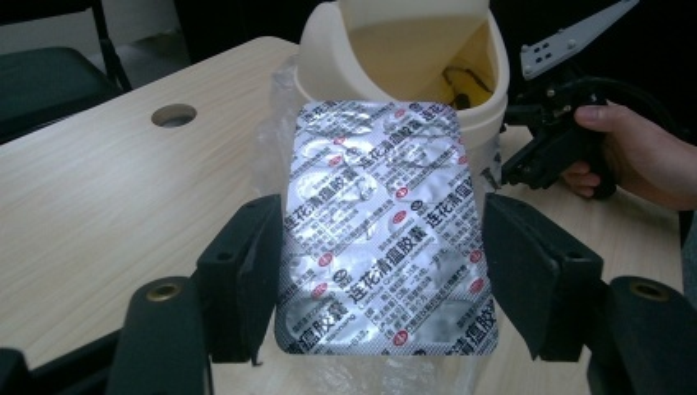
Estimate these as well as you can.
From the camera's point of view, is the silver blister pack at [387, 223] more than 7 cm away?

Yes

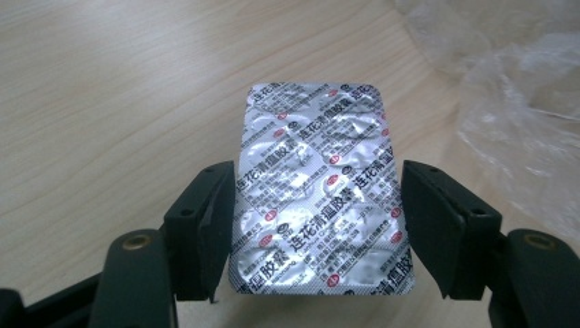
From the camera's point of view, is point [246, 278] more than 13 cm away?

No

